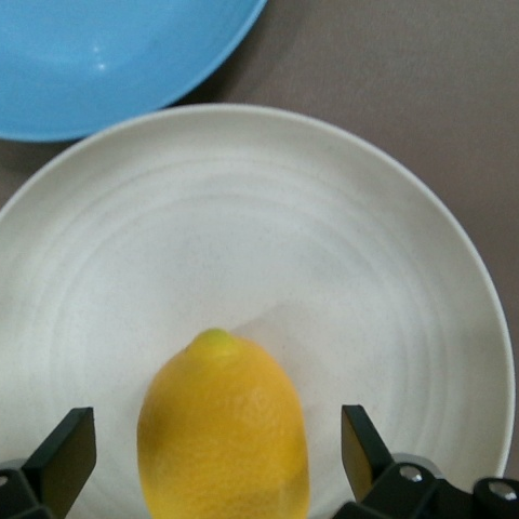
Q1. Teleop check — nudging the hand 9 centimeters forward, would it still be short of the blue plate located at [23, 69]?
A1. No.

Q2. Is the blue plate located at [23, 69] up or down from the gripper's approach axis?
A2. up

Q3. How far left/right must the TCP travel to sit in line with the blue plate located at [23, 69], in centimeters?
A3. left: 8.7

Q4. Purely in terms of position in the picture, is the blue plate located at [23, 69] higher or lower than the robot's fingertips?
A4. Higher.

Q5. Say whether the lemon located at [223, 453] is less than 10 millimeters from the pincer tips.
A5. No.

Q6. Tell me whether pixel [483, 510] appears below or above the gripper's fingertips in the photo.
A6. Below.

